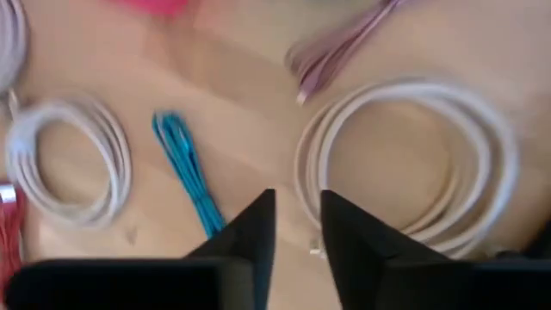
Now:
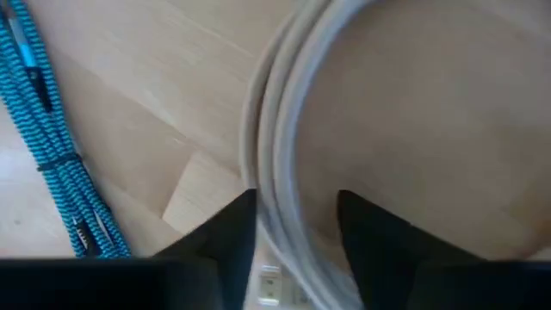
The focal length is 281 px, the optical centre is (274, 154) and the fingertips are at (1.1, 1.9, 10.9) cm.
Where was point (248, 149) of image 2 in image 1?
[299, 173]
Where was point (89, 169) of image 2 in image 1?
[214, 201]
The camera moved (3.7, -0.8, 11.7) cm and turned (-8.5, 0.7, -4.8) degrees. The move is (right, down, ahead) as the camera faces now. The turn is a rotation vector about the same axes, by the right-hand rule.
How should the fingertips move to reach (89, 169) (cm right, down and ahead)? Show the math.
Match in image 1: (214, 201)
Lens distortion: small
With the camera's turn undone = (214, 201) rotated by (8.5, -0.7, 4.8) degrees = (209, 154)
Parallax in x = 209 - 89 = 120 px
Pixels from centre = 209 - 274 = -65 px
Depth = (focal length * move right - pixels from centre * move ahead) / parallax = (281 * 3.7 - (-65) * 11.7) / 120 = (1039.7 - (-760.5)) / 120 = 1800.2 / 120 = 15.0 cm
Right of the camera = (x - centre x) * depth / focal length = (89 - 274) * 15.0 / 281 = -9.9 cm
Down from the camera = (y - centre y) * depth / focal length = (169 - 154) * 15.0 / 281 = 0.8 cm
From the fingertips = (right, down, depth) - fingertips = (-9.9, 0.8, 15.0) - (1.1, 1.9, 10.9) = (-11.0, -1.1, 4.1) cm
If I closed now, would that point be between the fingertips? no
